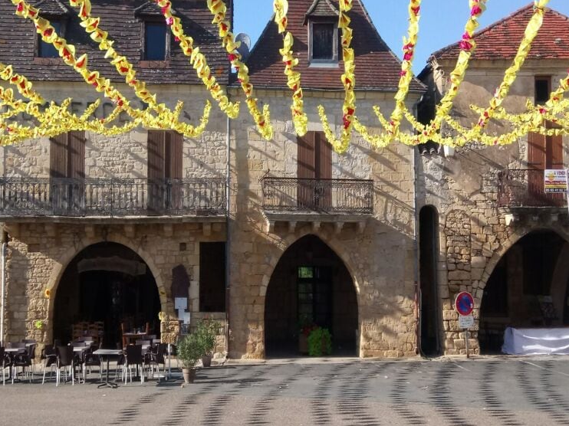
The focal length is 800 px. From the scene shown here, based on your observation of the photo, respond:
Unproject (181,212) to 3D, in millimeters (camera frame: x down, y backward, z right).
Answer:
(-10, -18828, -2454)

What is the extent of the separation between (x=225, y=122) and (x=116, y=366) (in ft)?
21.0

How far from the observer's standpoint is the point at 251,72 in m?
19.9

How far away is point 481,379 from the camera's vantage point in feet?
51.1

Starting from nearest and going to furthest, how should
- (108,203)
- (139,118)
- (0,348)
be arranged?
(139,118)
(0,348)
(108,203)

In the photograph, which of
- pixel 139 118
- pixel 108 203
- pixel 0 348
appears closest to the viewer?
pixel 139 118

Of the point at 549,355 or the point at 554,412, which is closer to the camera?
the point at 554,412

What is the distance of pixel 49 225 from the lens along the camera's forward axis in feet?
61.8

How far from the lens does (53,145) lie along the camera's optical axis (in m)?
19.0

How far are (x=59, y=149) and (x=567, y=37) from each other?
1317 cm

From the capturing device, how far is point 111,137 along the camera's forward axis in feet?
63.0

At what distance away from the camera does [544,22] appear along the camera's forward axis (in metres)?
21.9

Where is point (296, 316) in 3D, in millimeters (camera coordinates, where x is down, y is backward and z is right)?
(2963, -22805, 330)

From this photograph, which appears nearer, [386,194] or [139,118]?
[139,118]

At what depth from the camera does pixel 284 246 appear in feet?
63.8

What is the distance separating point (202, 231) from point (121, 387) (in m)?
5.51

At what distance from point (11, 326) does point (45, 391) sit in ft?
17.2

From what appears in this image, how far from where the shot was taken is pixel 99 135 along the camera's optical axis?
19.1 m

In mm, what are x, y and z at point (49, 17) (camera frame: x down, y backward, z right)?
(-4805, -19226, -5762)

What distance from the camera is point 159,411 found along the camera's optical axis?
11733mm

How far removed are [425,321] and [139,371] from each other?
31.1ft

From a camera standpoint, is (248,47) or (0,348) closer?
(0,348)

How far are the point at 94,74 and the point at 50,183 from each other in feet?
33.8
